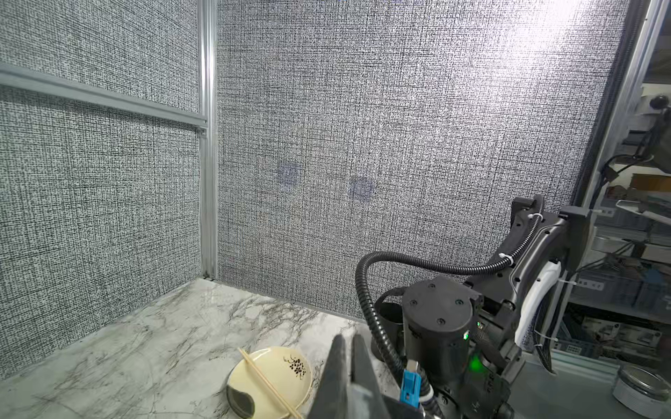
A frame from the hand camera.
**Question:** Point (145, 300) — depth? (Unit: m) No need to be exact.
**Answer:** 0.58

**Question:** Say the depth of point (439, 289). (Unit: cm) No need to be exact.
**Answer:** 21

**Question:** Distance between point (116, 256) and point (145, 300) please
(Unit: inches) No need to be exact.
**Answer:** 5

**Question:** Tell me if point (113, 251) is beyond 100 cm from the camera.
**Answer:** No

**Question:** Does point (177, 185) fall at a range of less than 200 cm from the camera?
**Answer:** Yes

